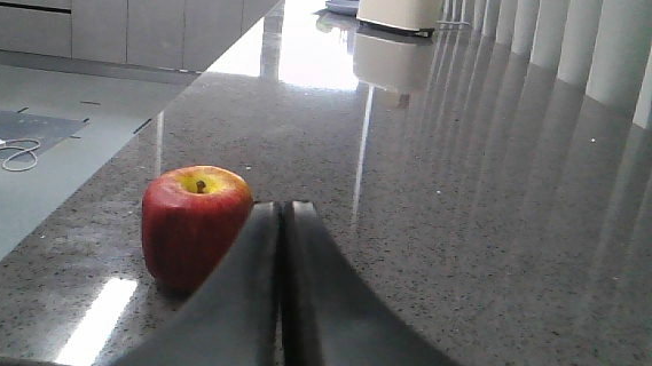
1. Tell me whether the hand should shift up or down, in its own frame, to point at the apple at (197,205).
For pointing at the apple at (197,205), the required vertical shift in the gripper frame is down.
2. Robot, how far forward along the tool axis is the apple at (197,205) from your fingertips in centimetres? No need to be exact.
The remaining forward travel before the fingers are even with the apple at (197,205) is 17 centimeters.
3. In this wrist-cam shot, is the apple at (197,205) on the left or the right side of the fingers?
Relative to my fingers, the apple at (197,205) is on my left.
